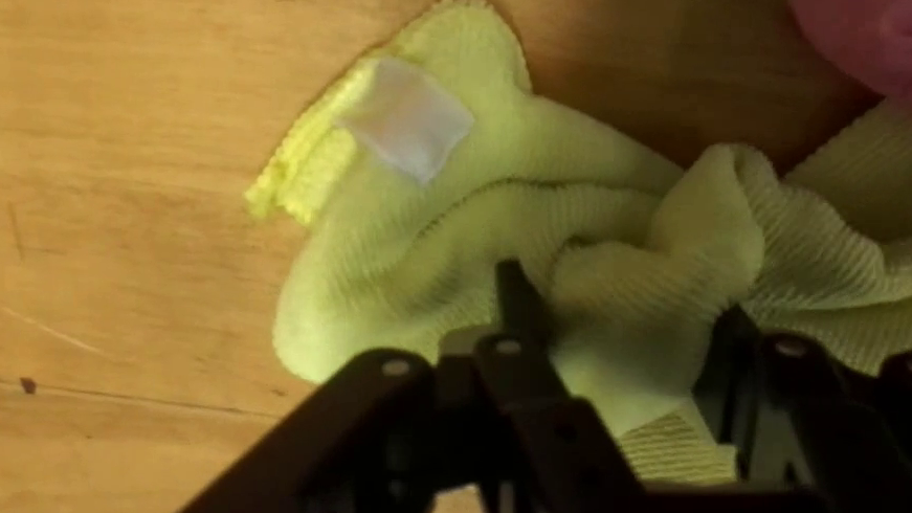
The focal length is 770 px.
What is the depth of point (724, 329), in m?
0.139
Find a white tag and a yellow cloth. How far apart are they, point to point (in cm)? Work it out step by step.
White tag: at (408, 120), depth: about 16.1 cm
Yellow cloth: at (907, 248), depth: about 15.2 cm
Offset across the image: about 10.2 cm
Depth offset = 16.1 - 15.2 = 0.9 cm
Distance = sqrt(offset across the image^2 + depth offset^2) = sqrt(10.2^2 + 0.9^2) = 10.2 cm
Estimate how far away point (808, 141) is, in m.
0.168
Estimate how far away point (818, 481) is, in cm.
8.9
